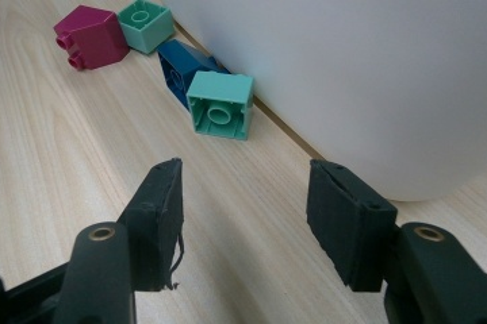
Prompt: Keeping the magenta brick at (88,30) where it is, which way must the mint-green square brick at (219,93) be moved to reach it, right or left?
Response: left

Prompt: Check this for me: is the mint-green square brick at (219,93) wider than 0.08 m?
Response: no

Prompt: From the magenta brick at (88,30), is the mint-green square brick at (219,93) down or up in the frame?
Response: down

